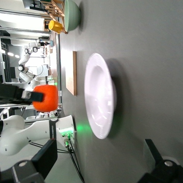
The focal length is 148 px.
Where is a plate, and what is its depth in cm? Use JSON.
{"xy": [100, 101], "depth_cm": 42.0}
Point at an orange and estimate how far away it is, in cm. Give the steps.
Position in the image: (46, 98)
Edge pixels: (45, 84), (45, 112)
Size in the image = 112 - 84 = 28 px
True size ~ 9.0 cm
Distance = focal length * true size / size in the image = 148 * 9.0 / 28 = 47.6 cm
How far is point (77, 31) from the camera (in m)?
0.705
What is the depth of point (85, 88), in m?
0.478
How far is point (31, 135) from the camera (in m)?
0.819
